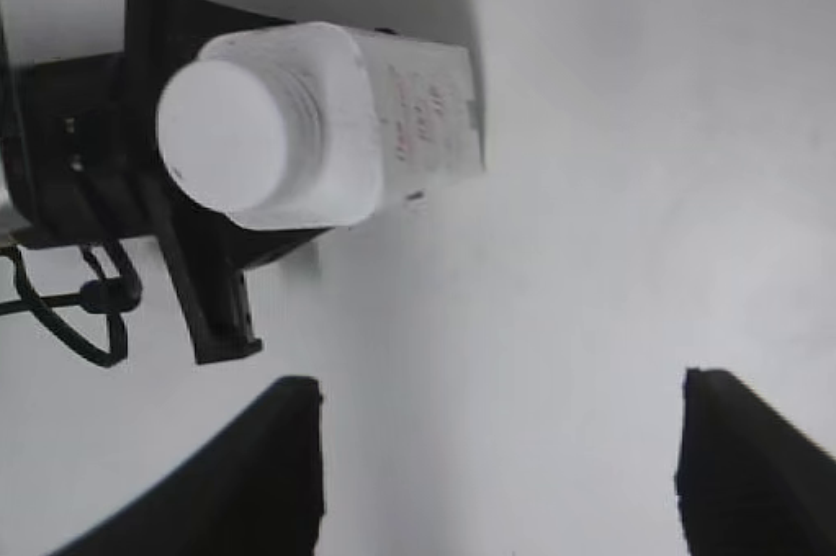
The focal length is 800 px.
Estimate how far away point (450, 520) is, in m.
0.371
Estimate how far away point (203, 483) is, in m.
0.087
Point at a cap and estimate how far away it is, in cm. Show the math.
Position in the image: (246, 125)
Edge pixels: (232, 61), (232, 211)
Span in the image = 211 - 61 = 150 px
Actual span ~ 4.1 cm
Distance from the camera = focal length * actual span / span in the image = 800 * 4.1 / 150 = 21.9 cm
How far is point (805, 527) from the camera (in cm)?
7.8
